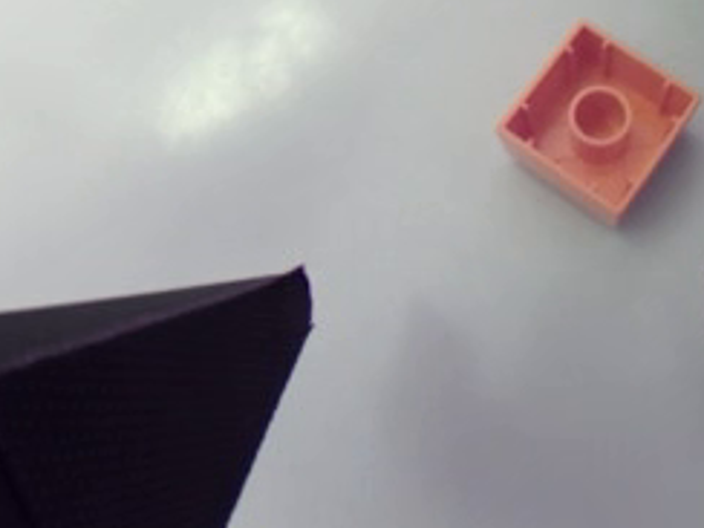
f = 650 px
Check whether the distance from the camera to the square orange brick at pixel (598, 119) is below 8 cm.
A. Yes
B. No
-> B
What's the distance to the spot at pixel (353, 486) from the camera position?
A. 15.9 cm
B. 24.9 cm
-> A
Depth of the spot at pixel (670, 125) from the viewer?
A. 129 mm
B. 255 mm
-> A
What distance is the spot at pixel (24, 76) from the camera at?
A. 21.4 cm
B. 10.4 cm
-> A
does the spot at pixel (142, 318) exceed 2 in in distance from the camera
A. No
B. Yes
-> B
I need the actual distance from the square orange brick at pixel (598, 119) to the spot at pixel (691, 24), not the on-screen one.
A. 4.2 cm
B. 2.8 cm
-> A
